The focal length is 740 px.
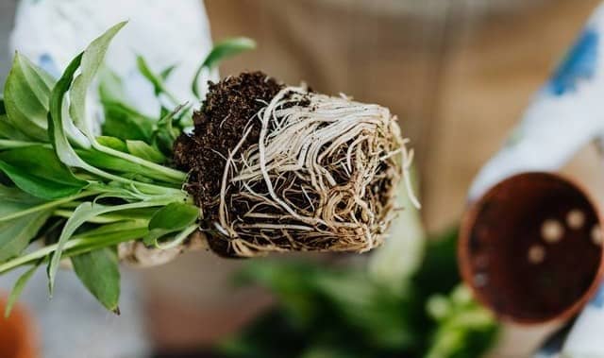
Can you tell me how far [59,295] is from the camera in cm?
70

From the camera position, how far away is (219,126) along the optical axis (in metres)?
0.29

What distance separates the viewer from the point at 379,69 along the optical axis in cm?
81

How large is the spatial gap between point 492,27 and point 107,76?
519 mm

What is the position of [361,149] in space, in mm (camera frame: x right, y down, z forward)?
(23, -11, 281)

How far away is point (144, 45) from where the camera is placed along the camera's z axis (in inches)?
15.6

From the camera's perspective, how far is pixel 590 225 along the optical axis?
0.45 m

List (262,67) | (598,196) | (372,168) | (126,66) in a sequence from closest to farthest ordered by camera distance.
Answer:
(372,168) → (126,66) → (598,196) → (262,67)

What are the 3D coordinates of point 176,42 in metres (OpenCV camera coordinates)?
(-0.07, -0.07, 0.40)

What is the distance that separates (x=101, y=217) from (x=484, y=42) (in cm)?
58

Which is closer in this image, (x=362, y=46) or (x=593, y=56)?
(x=593, y=56)

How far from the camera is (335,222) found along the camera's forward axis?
11.1 inches

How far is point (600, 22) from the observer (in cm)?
44

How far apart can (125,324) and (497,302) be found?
429 mm

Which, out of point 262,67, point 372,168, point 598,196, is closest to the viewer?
point 372,168

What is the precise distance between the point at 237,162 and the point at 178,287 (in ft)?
2.04

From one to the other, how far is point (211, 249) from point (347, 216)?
0.23 feet

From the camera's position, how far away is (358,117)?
28 cm

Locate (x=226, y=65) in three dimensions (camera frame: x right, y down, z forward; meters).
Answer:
(-0.07, -0.10, 0.68)

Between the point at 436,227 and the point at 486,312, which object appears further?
the point at 436,227

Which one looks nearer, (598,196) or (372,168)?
(372,168)

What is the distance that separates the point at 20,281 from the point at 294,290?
1.21 ft

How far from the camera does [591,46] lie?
0.44 meters
